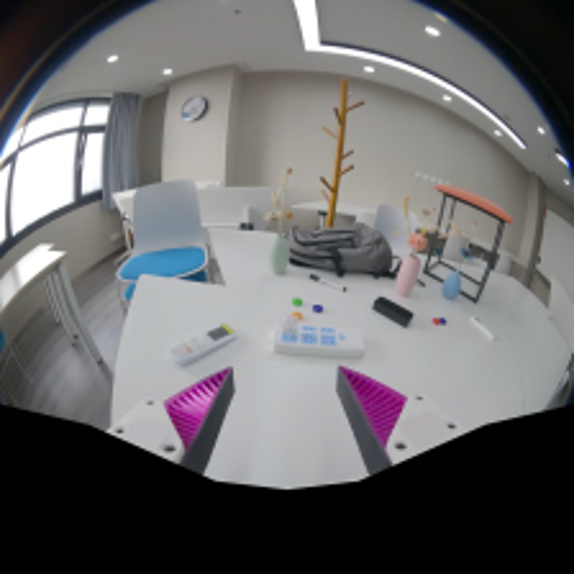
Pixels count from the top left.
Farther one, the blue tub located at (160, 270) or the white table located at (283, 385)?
blue tub

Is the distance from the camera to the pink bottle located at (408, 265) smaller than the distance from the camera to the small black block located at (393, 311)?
No.

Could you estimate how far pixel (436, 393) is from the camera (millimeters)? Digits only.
383

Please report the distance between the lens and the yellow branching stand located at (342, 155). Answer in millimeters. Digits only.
1185

